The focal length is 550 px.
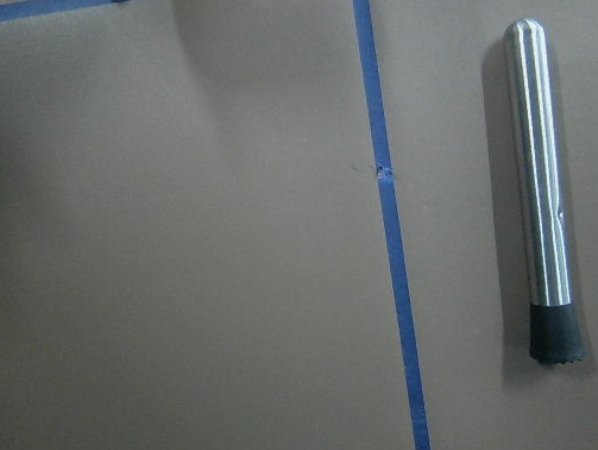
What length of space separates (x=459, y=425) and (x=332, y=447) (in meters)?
0.085

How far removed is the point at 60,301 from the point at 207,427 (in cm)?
12.7

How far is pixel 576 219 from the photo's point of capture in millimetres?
350

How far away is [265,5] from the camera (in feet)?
1.112

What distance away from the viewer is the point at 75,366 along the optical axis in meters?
0.366

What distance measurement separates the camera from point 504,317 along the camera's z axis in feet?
1.173

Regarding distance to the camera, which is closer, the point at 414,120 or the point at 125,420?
the point at 414,120

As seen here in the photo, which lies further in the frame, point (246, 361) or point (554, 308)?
point (246, 361)

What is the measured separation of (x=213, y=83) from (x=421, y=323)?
0.202 meters

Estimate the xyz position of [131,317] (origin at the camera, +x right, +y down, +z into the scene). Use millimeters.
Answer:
(-109, 60, 362)

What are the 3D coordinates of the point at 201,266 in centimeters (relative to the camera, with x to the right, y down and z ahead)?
(-6.3, 2.6, 35.8)

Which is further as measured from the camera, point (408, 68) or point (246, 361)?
point (246, 361)

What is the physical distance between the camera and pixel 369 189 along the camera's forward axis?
35.0 cm

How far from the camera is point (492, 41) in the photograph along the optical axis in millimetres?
339

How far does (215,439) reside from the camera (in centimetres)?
37.0

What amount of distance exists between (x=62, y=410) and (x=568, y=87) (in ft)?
1.268

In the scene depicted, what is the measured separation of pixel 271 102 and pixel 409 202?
108 mm

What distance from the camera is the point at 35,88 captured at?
13.67 inches

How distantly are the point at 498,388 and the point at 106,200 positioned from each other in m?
0.282

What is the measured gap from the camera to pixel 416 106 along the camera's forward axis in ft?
1.129

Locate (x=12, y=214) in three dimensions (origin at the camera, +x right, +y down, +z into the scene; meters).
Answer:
(-0.183, -0.007, 0.356)
